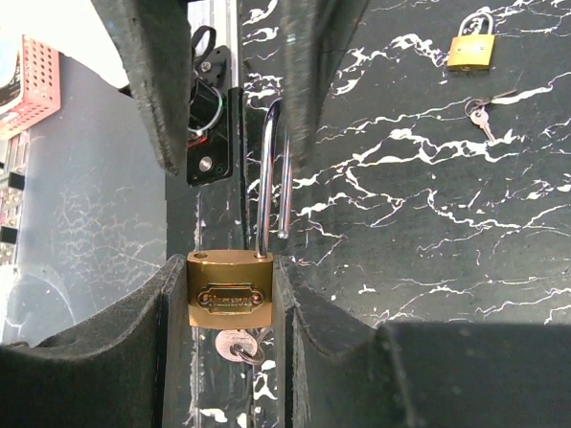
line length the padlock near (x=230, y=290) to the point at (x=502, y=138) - 13.2 inches.
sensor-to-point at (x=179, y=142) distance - 5.8 inches.
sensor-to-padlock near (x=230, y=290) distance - 5.6 inches.
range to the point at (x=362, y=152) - 17.6 inches.
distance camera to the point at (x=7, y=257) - 28.8 inches.
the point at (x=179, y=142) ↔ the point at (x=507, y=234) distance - 12.5 inches.
